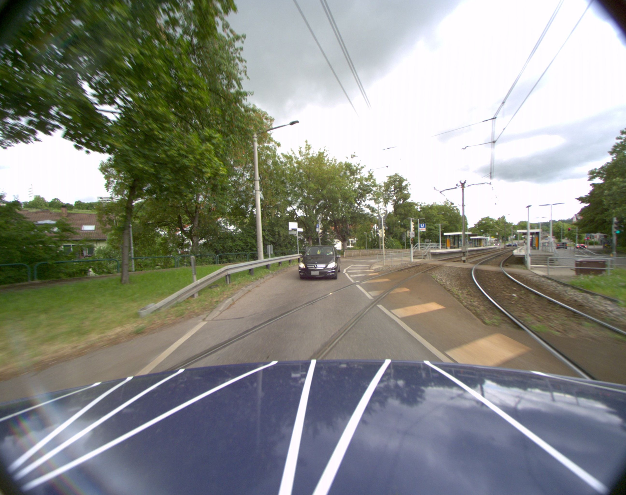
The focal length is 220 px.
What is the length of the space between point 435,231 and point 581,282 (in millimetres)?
55152

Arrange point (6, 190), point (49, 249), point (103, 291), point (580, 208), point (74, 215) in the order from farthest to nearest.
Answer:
point (580, 208) > point (74, 215) > point (6, 190) > point (49, 249) > point (103, 291)

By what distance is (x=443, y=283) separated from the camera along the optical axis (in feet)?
31.9

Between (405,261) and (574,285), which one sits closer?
(574,285)

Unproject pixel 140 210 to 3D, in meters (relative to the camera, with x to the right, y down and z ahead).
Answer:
(-13.82, -3.16, 17.48)

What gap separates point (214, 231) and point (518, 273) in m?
20.4

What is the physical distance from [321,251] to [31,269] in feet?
48.5

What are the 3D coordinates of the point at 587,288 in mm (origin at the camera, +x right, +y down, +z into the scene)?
(9514, 1326, 7658)

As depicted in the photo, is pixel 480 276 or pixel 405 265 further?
pixel 405 265

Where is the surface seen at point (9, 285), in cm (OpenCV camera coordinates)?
(-1280, 150, 923)

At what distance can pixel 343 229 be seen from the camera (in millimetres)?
33552

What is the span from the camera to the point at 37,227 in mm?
10218

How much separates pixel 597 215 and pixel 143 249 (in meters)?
67.1

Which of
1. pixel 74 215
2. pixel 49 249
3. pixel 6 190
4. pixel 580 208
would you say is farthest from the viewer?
pixel 580 208

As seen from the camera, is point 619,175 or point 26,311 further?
point 619,175

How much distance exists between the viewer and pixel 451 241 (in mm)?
38504

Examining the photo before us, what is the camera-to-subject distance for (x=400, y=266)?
16796 millimetres

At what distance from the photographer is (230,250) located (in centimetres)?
1963

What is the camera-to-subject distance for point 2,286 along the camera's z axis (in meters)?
9.29

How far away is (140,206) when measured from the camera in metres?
17.6

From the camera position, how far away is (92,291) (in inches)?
279

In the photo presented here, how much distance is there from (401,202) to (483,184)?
2431 centimetres

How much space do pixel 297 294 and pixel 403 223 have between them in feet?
187
